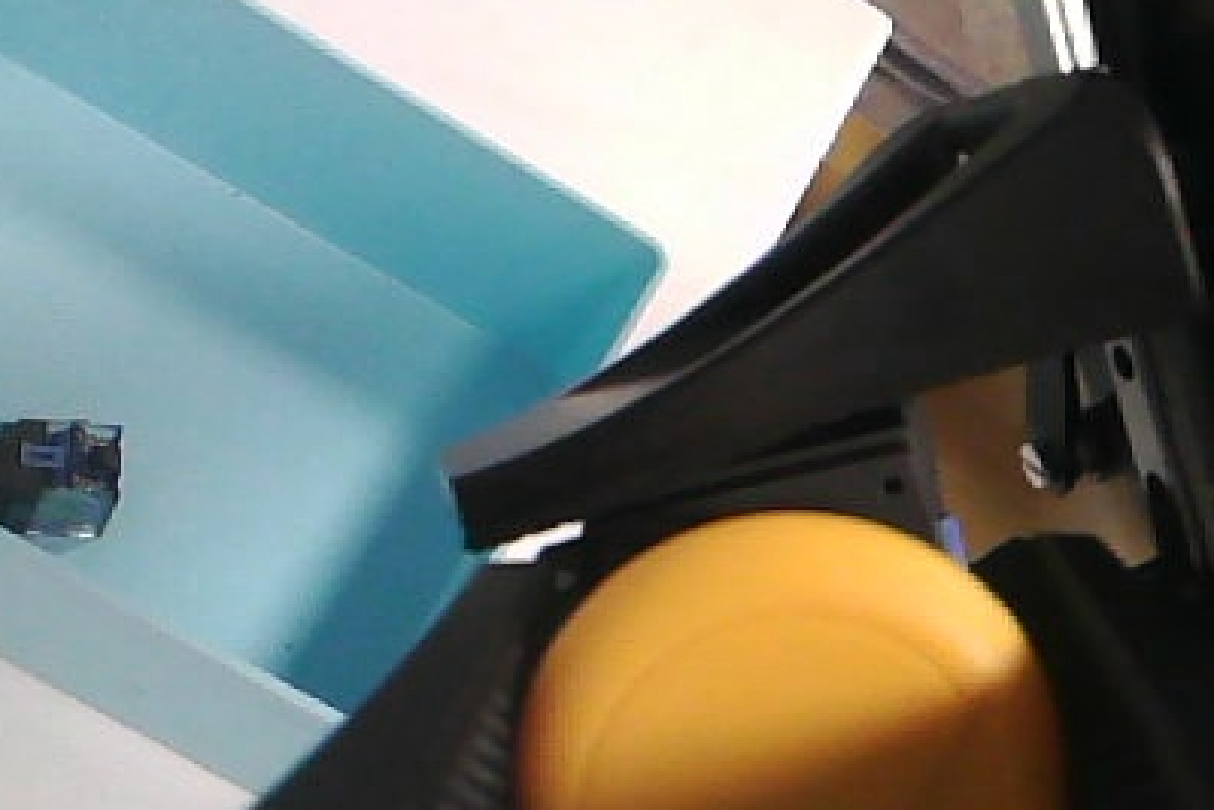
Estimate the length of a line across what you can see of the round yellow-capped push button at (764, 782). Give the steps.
True size ≈ 3.8 cm
Opposite edges: (520, 782), (1060, 782)
Size in pixels = 1060 − 520 = 540 px
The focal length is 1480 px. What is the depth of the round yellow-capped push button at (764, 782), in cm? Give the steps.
Distance = focal length × true size ÷ size in pixels = 1480 × 3.8 ÷ 540 = 10.4 cm
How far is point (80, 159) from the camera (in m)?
0.627
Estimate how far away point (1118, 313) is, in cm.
14.4
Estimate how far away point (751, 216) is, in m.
0.788
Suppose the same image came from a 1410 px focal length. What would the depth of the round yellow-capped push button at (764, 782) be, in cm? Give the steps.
Distance = focal length × true size ÷ size in pixels = 1410 × 3.8 ÷ 540 = 9.9 cm
